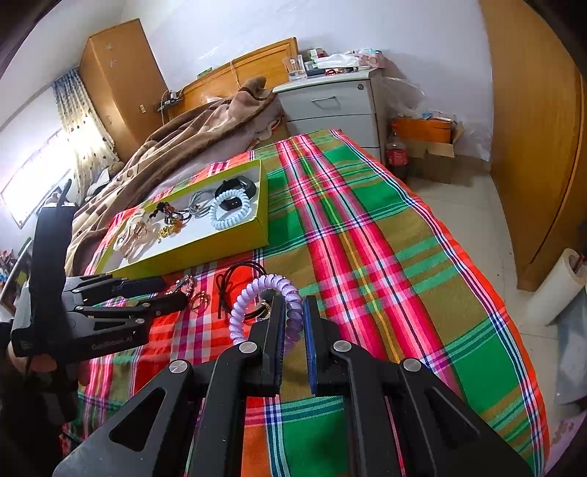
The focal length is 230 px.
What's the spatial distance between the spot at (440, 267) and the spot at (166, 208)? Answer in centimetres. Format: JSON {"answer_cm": 34.8}
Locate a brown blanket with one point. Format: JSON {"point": [176, 147]}
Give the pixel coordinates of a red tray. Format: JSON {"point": null}
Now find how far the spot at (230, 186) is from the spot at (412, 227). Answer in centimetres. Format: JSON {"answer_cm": 25.5}
